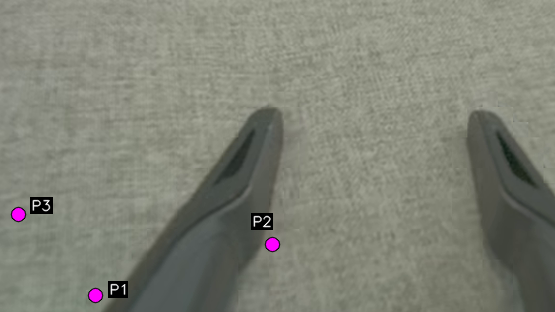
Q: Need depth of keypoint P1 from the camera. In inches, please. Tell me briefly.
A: Estimated at 3.3 in.
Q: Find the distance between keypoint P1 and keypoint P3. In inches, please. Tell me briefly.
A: Estimated: 0.8 in.
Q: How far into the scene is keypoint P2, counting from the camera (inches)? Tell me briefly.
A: 3.4 in.
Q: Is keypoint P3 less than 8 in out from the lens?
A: yes
